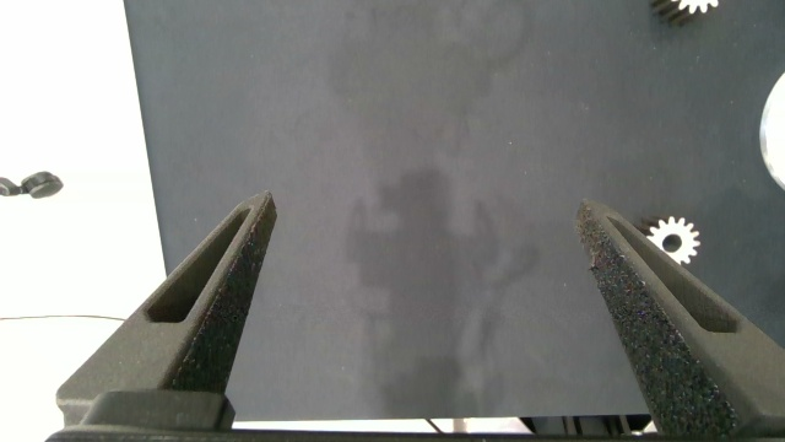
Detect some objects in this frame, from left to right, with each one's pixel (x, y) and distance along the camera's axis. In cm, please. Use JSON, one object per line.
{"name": "black plastic part", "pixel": [146, 409], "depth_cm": 6.0}
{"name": "black plastic part", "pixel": [187, 335], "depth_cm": 7.3}
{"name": "white plastic gear", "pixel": [658, 233], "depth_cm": 30.8}
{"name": "black plastic part", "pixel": [702, 368], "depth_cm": 7.1}
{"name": "white round object", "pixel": [773, 119], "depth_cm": 30.9}

